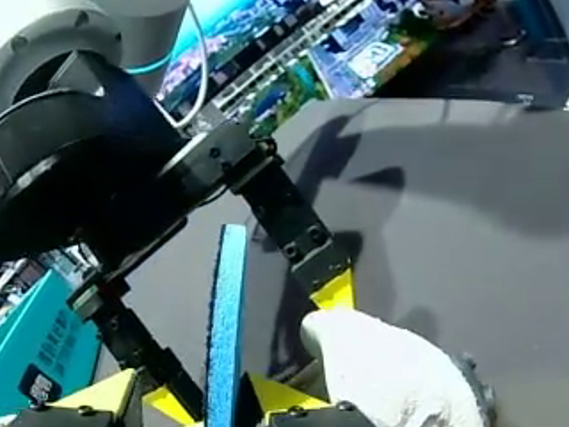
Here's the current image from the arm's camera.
Prompt: What's the length of the vector from the point at (52, 365) to the insole at (224, 347)?
Response: ~44.3 cm

Prompt: What's the length of the vector from the point at (454, 411) to the point at (434, 333)?
Response: ~12.8 cm

Prompt: What's the length of the vector from the point at (507, 299) to the point at (504, 374)?
Response: ~4.8 cm

Prompt: What's the length of the vector from the point at (457, 340) to the point at (404, 303)?
Response: ~5.6 cm

Prompt: The point at (457, 340) or the insole at (224, 347): which one is nearer the camera?
Response: the insole at (224, 347)

Prompt: Could you estimate how far the point at (52, 365) is from the camera?
Response: ~39.6 cm

Prompt: Estimate how far from the lens the point at (507, 299) is.
Response: ~19.3 cm

